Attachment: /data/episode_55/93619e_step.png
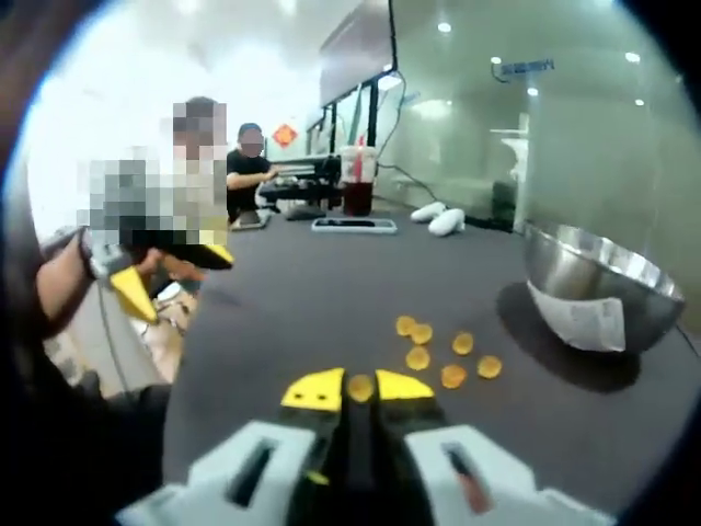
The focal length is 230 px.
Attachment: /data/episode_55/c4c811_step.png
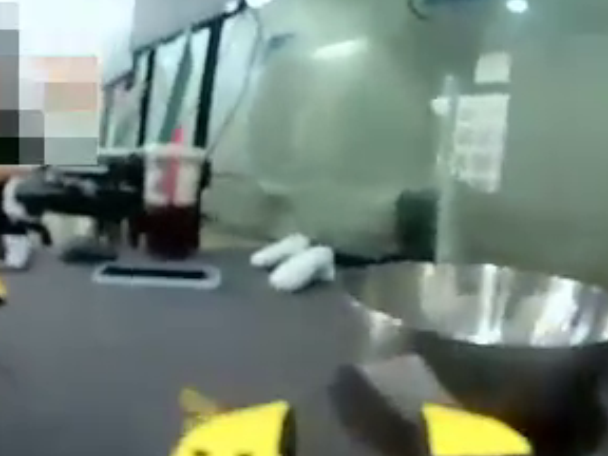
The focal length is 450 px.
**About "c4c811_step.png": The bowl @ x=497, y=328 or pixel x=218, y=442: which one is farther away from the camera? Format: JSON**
{"estimate": "bowl @ x=497, y=328"}

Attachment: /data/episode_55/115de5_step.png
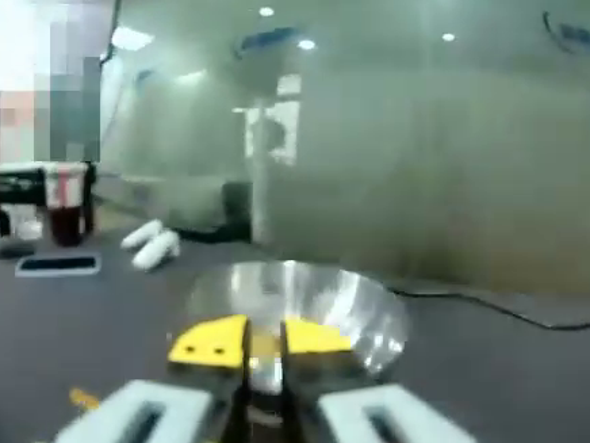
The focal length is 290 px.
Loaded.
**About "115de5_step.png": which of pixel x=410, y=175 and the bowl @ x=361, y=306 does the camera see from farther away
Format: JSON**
{"estimate": "pixel x=410, y=175"}

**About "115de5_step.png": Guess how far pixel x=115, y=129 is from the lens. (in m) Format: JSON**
{"estimate_m": 1.090}

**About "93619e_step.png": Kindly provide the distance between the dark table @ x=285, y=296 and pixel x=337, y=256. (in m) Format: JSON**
{"estimate_m": 0.115}

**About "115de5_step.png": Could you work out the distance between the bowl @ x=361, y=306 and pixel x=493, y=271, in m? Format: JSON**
{"estimate_m": 0.380}

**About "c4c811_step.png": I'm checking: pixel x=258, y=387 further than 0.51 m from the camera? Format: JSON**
{"estimate": false}

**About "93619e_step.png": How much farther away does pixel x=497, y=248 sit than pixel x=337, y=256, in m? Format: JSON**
{"estimate_m": 0.084}

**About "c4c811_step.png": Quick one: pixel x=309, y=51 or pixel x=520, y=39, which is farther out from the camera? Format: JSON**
{"estimate": "pixel x=309, y=51"}

